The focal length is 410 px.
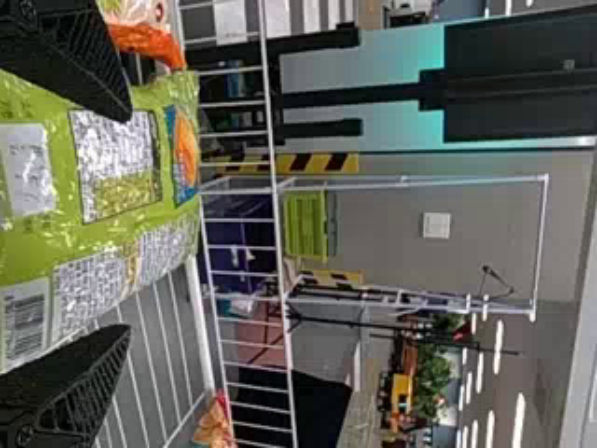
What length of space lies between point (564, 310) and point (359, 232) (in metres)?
1.895

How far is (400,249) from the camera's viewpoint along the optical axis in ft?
6.723

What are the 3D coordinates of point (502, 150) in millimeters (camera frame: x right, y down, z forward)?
(917, -331, 1821)

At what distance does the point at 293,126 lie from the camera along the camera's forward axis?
154.8 cm

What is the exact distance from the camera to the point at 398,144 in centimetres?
194.3

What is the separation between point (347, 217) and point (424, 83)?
1.062m

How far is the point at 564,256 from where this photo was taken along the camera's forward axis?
1836 mm

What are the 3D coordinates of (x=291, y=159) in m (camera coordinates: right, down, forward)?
(-0.034, -0.334, 2.096)

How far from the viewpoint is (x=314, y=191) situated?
70.55 inches

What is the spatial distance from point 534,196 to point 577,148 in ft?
0.847

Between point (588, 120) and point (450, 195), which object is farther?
point (450, 195)

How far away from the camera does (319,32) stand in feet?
4.654

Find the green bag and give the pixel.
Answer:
(36, 224)

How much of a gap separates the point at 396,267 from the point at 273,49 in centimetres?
120.6

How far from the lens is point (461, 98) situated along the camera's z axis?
1118 mm

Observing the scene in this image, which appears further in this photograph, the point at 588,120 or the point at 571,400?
the point at 588,120

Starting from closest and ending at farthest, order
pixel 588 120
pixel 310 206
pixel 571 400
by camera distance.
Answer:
pixel 571 400 → pixel 588 120 → pixel 310 206

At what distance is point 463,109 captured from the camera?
1.166m
